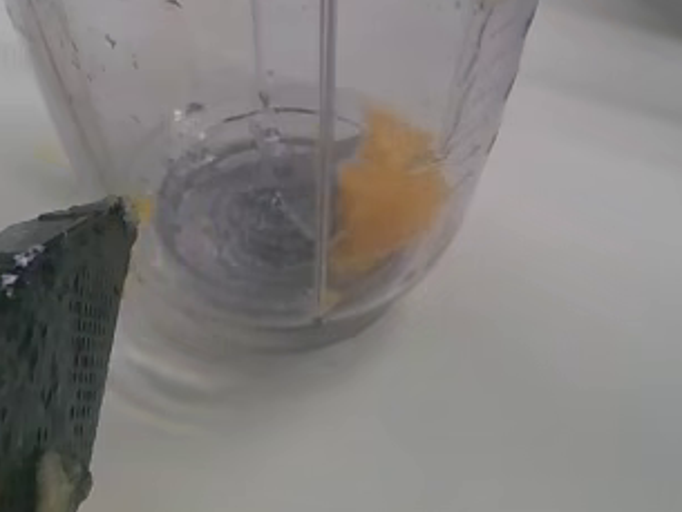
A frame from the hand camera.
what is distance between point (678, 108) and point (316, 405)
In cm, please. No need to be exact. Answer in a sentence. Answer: A straight line from point (678, 108) to point (316, 405) would be 18 centimeters long.
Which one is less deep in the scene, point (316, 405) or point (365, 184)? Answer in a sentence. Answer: In this photo, of point (316, 405) and point (365, 184), the one closer to the camera is point (365, 184).
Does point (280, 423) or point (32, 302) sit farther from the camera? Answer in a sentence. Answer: Measured from the camera, the farther of point (280, 423) and point (32, 302) is point (280, 423).
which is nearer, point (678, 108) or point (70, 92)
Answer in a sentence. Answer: The nearer to the camera, of point (678, 108) and point (70, 92), is point (70, 92).
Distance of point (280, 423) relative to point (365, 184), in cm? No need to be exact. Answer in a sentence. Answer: Measured in 3D, the distance from point (365, 184) to point (280, 423) is 7 centimeters.
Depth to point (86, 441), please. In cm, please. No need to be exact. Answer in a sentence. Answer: The camera is separated from point (86, 441) by 9 centimeters.
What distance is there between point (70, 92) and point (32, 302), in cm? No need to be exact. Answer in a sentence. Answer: The distance from point (70, 92) to point (32, 302) is 10 centimeters.
